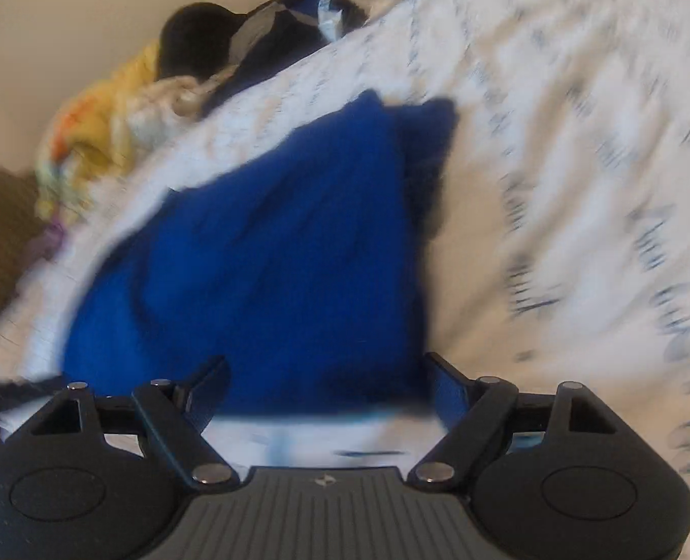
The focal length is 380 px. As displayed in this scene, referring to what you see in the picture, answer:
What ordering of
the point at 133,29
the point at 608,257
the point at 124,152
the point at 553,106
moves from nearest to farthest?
the point at 608,257 < the point at 553,106 < the point at 124,152 < the point at 133,29

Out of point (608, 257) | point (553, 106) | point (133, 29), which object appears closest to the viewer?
point (608, 257)

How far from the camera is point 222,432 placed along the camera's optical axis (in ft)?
0.57

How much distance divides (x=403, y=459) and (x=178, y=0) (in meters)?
2.34

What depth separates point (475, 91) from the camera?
0.25 meters

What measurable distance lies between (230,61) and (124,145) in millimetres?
346

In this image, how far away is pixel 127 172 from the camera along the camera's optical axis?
2.532ft

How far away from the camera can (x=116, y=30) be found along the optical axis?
1.51 m

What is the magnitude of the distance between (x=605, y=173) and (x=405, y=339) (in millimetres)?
133

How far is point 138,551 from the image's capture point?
3.5 centimetres

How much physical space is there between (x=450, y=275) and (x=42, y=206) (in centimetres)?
125.7

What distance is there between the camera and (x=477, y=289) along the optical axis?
16.2 cm

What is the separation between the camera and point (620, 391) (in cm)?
10.4

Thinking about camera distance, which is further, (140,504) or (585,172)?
(585,172)

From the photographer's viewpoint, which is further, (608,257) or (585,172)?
(585,172)

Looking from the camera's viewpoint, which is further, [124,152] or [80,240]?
[124,152]

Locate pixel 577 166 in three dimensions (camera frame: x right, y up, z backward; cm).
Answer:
(12.2, 5.8, -16.5)

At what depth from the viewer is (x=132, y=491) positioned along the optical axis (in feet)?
0.15

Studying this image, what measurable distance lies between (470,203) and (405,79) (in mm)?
194

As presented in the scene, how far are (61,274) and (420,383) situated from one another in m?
0.70

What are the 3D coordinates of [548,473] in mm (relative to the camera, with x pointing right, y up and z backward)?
(36, -34, -53)

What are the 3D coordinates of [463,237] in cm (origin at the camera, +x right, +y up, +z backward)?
(5.9, 2.1, -18.2)

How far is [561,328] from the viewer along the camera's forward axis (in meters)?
0.13
